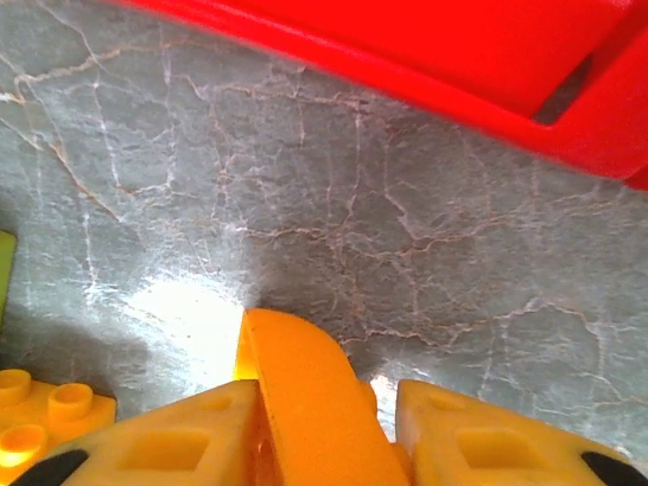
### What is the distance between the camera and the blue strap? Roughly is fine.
no blue strap in view

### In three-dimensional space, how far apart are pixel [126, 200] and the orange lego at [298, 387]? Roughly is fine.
about 60 mm

